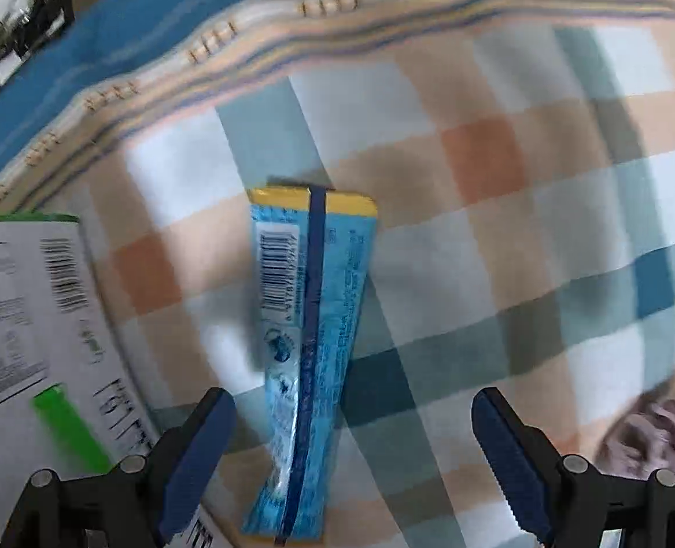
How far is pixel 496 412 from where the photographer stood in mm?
83

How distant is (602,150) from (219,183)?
0.128 meters

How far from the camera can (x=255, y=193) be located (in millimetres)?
103

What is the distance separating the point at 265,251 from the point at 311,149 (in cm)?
3.3

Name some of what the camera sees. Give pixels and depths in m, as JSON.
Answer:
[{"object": "long blue snack packet", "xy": [308, 351], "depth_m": 0.110}, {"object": "checked blanket", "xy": [551, 259], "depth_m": 0.100}]

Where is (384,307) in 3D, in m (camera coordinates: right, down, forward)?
(0.014, 0.010, 0.107)

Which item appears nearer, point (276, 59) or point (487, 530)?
point (276, 59)

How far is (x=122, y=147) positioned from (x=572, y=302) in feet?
0.542

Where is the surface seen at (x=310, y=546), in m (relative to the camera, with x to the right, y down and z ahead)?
(-0.013, 0.121, 0.124)

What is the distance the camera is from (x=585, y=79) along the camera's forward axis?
0.290 ft

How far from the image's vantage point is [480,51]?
92 millimetres

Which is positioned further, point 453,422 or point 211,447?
point 453,422

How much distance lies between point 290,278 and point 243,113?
0.054 metres

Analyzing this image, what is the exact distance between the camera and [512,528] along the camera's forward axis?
0.119 m

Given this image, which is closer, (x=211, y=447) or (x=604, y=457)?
(x=211, y=447)

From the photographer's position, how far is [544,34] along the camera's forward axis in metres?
0.087

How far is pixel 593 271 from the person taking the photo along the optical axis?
0.099 metres

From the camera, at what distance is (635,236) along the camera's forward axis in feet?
0.313
